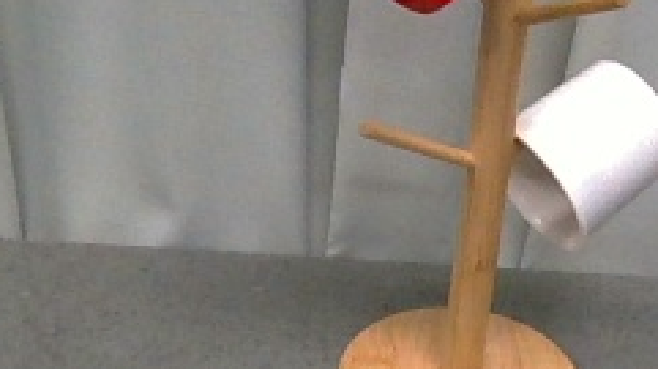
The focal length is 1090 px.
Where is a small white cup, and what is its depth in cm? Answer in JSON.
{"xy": [596, 138], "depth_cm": 49.8}
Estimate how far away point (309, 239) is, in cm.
69.3
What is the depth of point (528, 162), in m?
0.541
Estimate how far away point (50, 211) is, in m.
0.692
